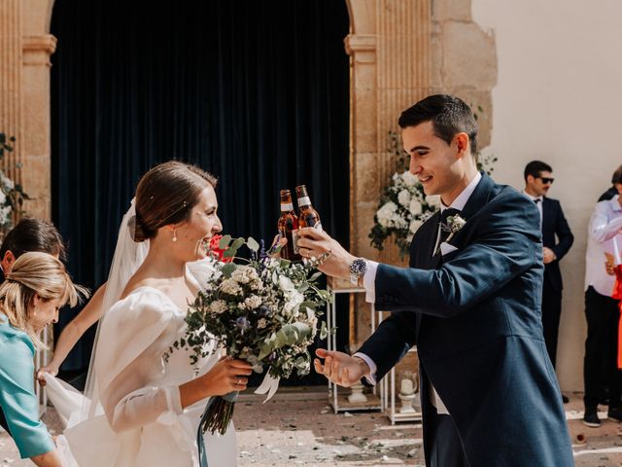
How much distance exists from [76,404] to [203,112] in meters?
5.07

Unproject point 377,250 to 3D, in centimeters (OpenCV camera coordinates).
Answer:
(56, 14, 731)

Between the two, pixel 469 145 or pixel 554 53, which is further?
pixel 554 53

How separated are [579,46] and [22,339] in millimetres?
6045

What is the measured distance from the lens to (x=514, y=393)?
2.60m

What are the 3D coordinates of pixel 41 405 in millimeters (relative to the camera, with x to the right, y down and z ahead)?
(-2192, 1394, 7039)

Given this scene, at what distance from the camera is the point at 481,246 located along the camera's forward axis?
267 centimetres

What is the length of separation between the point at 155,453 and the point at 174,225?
2.42 feet

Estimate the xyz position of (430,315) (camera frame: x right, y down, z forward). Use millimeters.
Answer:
(385, 266, 2801)

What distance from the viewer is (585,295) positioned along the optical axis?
7.10 meters

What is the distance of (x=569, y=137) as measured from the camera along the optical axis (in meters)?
7.64

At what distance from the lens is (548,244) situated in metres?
7.35

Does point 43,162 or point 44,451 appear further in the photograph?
point 43,162

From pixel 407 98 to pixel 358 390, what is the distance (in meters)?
2.48

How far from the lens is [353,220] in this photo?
747 centimetres

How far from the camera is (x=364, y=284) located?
267cm

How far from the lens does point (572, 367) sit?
7.67 m

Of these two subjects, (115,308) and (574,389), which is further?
(574,389)

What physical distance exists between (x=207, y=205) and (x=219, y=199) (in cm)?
553

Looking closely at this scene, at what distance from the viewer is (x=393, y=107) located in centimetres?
731

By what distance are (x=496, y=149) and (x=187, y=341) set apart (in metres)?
5.40
